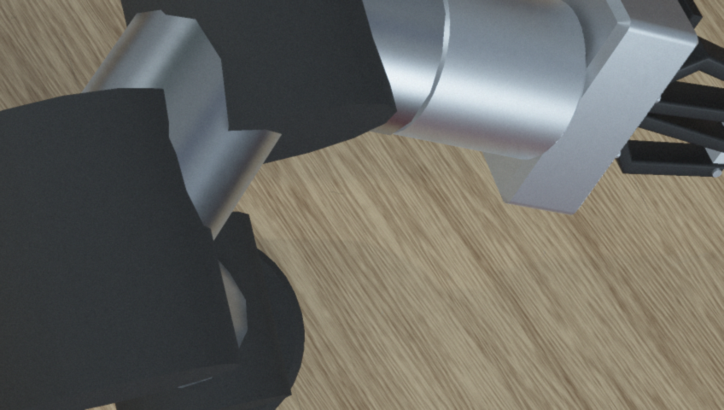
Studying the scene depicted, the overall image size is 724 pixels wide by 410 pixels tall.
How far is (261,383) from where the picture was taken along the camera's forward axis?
1.029 metres

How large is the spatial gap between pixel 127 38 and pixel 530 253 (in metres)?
0.509

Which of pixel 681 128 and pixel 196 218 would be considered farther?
pixel 681 128

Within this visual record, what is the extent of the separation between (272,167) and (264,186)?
0.043 feet

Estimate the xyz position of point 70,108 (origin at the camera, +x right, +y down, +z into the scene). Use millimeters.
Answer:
(-104, -34, 675)

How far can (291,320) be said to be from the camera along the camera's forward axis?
1.147 metres

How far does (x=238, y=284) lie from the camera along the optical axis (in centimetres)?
103.6

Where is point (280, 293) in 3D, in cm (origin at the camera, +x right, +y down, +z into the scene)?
(-4.9, 5.4, 114.9)

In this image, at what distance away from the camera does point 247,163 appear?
72.3 cm

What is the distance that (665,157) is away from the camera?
883mm

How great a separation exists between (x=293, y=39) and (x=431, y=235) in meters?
0.487

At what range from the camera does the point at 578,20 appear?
80.8 cm

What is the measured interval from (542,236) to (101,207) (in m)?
0.557

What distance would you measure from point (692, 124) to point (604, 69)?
3.50 inches

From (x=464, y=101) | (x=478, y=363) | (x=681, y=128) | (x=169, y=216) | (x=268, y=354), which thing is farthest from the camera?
(x=478, y=363)

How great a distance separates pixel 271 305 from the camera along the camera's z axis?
1148mm

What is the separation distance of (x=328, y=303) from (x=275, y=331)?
126 millimetres

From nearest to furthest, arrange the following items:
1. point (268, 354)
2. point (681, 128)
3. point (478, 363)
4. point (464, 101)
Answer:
point (464, 101), point (681, 128), point (268, 354), point (478, 363)

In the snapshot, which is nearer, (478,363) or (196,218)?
(196,218)

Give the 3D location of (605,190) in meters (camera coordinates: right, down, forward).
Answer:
(0.153, -0.009, 1.193)

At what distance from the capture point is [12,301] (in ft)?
2.203

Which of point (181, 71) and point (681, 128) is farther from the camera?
point (681, 128)

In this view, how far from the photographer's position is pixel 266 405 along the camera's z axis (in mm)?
1140
